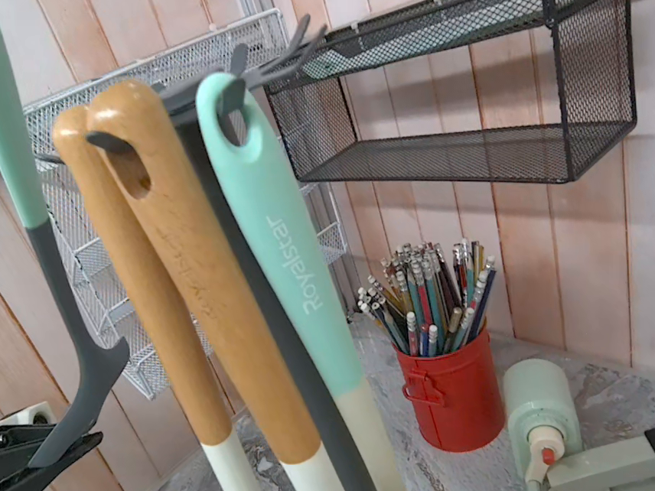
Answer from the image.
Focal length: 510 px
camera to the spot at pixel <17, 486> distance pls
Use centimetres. 31.9
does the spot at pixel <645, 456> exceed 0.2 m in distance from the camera Yes
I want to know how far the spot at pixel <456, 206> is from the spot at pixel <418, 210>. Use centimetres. 6.3
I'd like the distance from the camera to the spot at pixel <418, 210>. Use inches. 28.8
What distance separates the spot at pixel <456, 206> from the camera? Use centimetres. 68.3
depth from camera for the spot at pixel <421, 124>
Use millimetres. 665
